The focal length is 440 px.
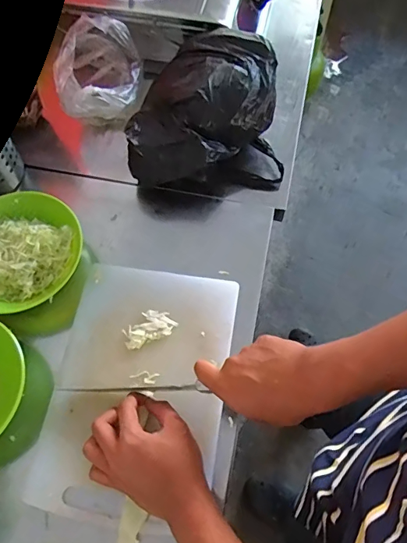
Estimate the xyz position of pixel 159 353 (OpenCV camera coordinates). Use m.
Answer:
(-0.056, 0.104, 0.553)

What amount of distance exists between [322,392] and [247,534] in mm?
932

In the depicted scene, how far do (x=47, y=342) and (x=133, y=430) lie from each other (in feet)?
0.72

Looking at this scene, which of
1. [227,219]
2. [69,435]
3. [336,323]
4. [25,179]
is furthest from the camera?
[336,323]

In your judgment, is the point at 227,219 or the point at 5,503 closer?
the point at 227,219

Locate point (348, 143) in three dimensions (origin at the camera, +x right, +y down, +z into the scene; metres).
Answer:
(0.545, -0.480, 1.642)

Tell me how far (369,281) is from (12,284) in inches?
46.13

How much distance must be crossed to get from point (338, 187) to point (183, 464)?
1328mm

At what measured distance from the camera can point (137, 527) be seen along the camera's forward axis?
0.47 metres

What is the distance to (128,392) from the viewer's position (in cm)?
51.4

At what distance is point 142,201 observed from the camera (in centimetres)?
66.2

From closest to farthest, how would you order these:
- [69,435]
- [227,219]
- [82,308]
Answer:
[69,435] → [82,308] → [227,219]

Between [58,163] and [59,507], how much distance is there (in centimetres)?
55.9

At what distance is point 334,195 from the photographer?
5.109 ft

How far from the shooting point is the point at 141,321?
56.8 centimetres

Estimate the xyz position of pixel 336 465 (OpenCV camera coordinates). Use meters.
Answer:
(0.146, 0.213, 0.478)

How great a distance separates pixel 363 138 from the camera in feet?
5.42

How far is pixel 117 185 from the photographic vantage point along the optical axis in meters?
0.67

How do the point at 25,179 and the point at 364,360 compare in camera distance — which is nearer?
the point at 364,360

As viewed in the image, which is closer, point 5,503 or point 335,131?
point 5,503

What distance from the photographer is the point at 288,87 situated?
740 mm

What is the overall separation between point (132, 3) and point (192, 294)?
0.48m

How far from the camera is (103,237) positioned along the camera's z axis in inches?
24.87
